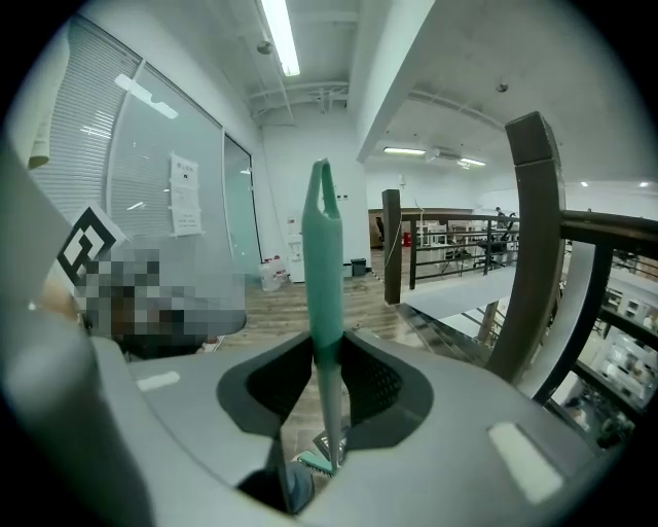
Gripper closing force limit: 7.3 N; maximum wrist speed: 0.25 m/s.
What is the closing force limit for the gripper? 7.3 N
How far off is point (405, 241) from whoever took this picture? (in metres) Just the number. 5.31
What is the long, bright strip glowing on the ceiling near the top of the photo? It is a ceiling light.
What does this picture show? A wide-angle gripper view shows a teal, looped-end handle held upright between dark jaws in an indoor space with a wooden-looking floor, glass partitions and a railing.
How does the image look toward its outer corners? The corners fade to black, as with a fisheye lens.
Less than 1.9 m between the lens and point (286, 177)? No
